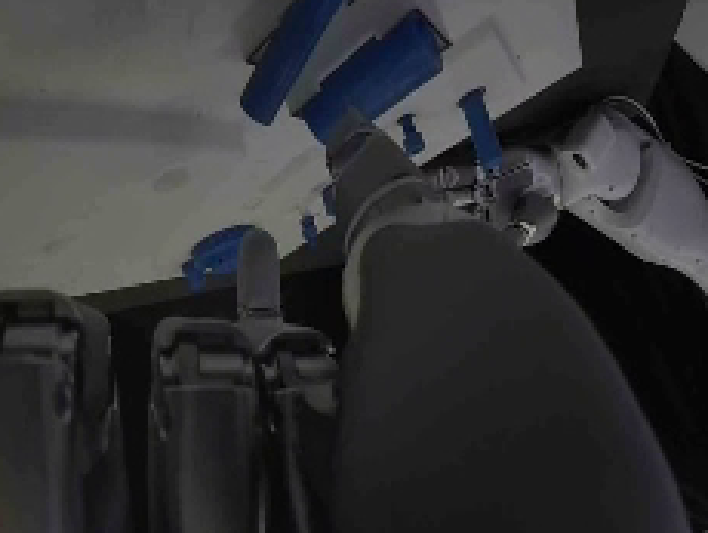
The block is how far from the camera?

15.0 centimetres

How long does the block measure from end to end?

6.0 centimetres

